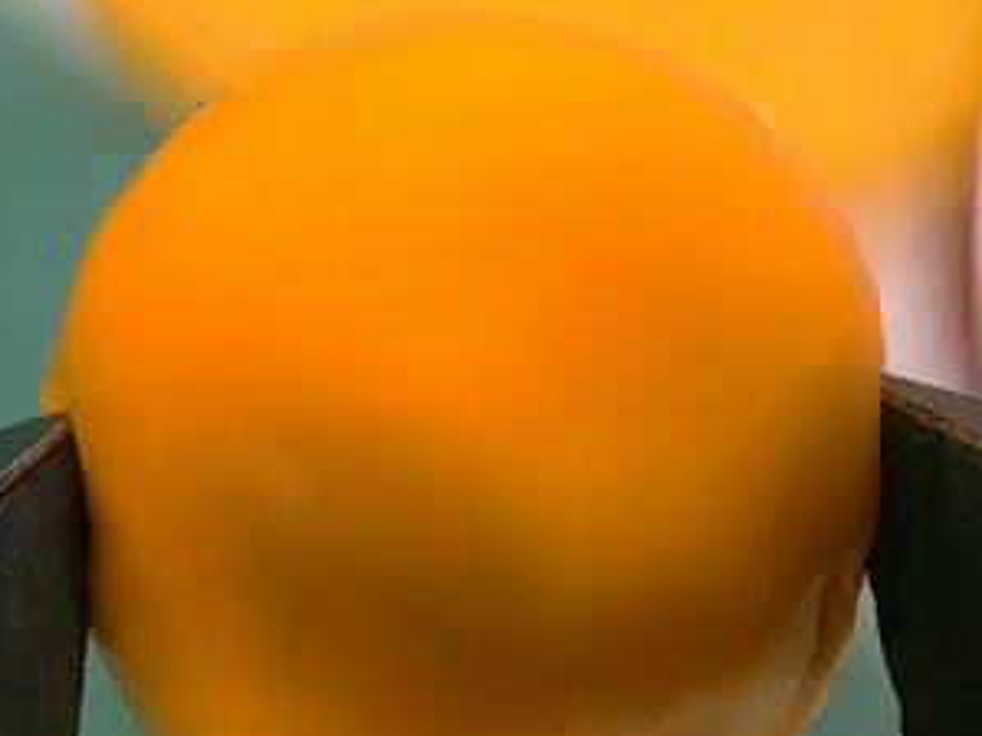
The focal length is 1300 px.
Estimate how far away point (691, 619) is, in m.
0.081
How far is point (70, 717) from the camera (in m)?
0.084
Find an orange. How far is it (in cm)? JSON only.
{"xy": [468, 372], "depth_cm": 8.1}
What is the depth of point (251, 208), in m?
0.088
